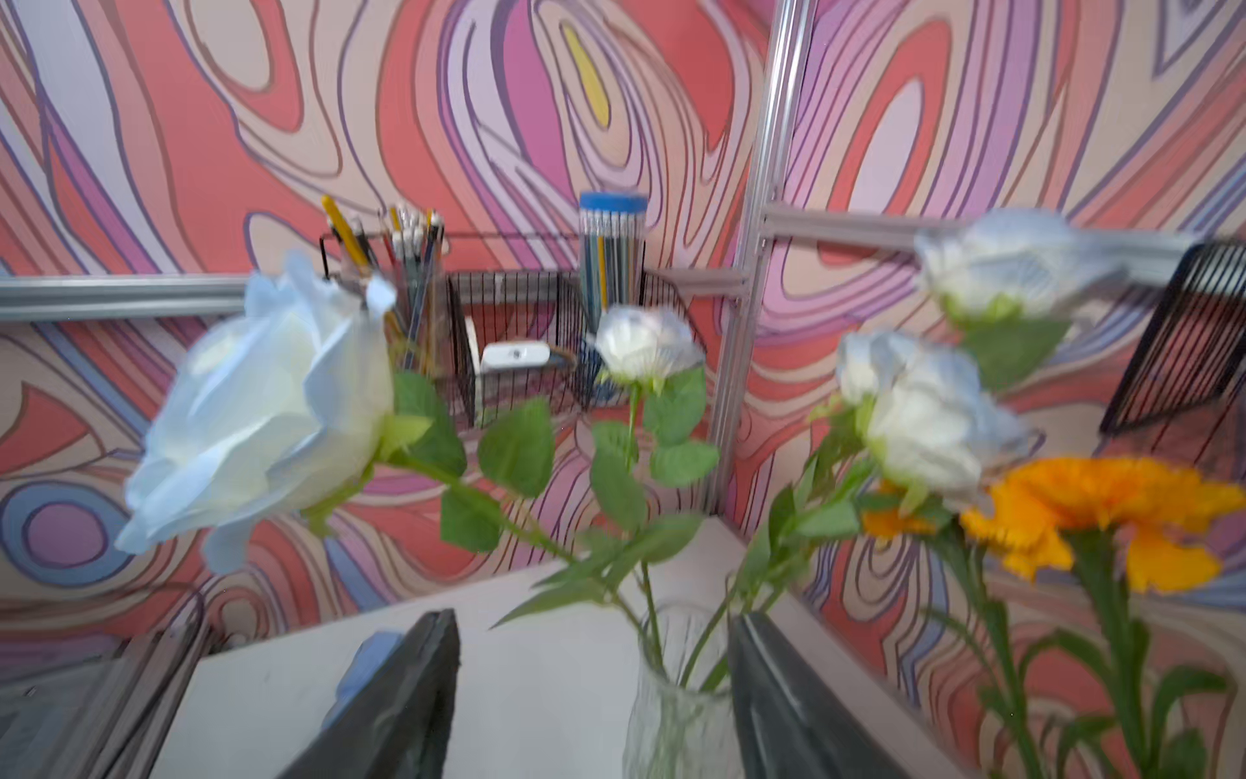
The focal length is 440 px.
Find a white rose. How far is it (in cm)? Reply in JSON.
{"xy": [646, 345], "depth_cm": 32.3}
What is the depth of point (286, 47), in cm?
38.5
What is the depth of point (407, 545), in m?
0.601
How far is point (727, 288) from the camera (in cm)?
64.2
